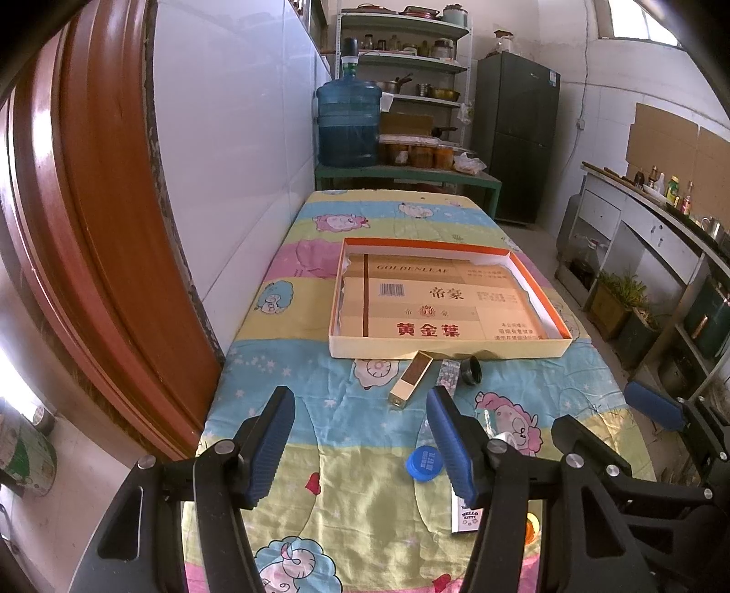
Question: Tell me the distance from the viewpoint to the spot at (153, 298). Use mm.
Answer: Its depth is about 171 millimetres.

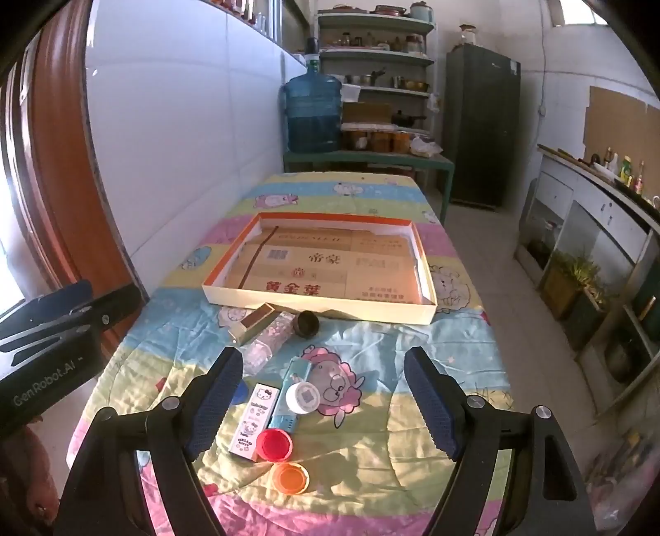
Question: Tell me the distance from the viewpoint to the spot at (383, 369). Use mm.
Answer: Its depth is about 250 millimetres.

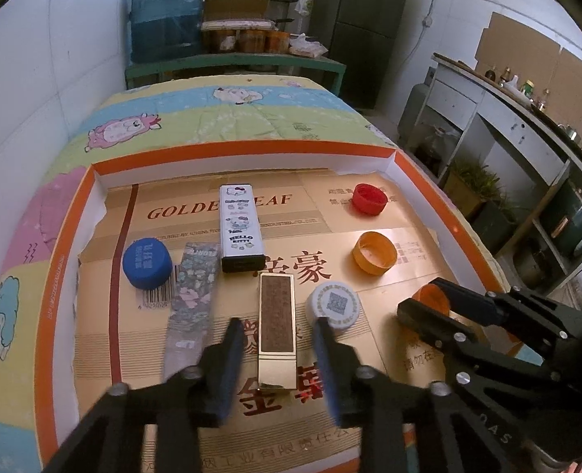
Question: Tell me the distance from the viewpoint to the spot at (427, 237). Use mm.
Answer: Its depth is about 201 millimetres.

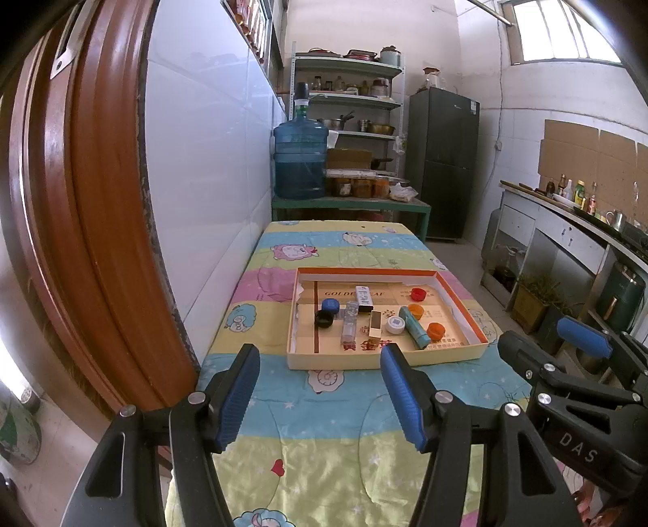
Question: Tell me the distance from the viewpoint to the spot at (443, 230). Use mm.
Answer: Its depth is about 2188 millimetres.

